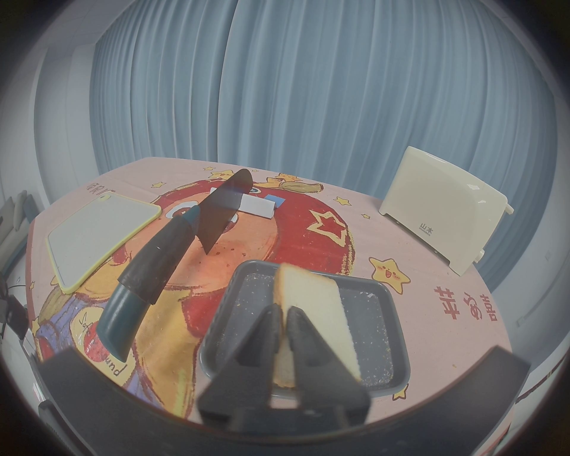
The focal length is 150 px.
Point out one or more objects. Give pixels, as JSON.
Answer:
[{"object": "bread", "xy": [314, 309]}]

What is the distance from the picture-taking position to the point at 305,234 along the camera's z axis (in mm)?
214

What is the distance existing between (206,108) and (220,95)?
0.144 m

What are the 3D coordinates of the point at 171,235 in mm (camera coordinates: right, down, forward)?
(-76, 5, 88)

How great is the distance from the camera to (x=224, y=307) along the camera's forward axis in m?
0.106

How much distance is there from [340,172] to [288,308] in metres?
0.865

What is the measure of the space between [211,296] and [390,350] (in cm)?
16.0

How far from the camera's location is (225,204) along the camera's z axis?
0.598 feet

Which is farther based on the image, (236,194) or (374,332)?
(236,194)

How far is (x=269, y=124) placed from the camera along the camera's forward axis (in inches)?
31.39

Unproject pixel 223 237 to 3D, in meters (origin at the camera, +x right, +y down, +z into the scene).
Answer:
(-0.077, 0.011, 0.185)

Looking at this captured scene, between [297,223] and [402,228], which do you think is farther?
[402,228]

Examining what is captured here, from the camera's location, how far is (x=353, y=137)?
2.247 ft

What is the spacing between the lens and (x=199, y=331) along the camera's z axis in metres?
0.095

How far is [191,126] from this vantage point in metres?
0.855

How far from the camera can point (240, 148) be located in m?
0.898

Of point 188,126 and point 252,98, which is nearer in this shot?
point 252,98

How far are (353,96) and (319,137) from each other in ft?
0.911
